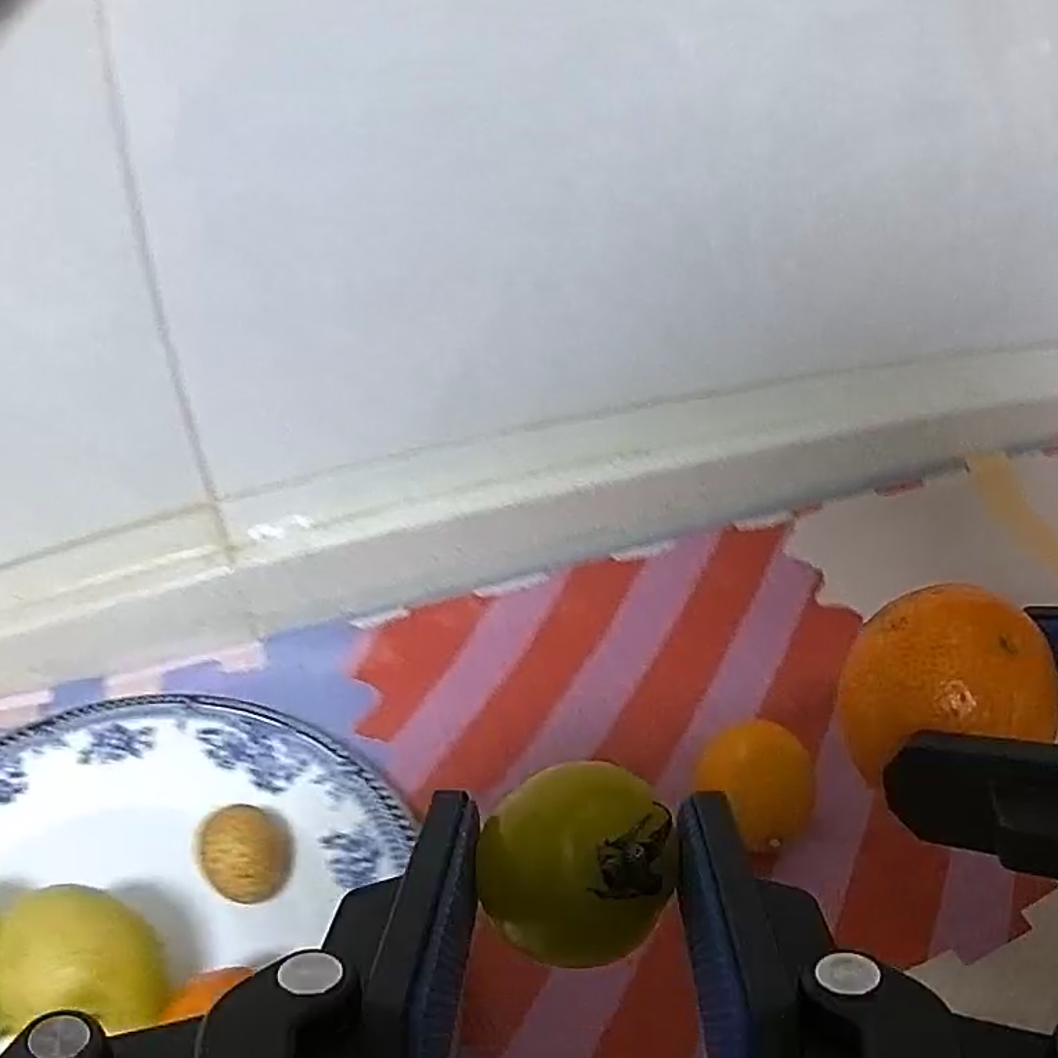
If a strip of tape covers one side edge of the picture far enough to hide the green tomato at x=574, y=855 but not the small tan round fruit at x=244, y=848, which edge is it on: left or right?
Right.
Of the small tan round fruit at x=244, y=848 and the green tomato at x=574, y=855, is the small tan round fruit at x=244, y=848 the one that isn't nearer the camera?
Yes.
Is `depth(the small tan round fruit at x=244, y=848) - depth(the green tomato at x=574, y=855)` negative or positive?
Positive.
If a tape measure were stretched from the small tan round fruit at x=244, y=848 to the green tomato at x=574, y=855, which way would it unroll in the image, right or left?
Right.
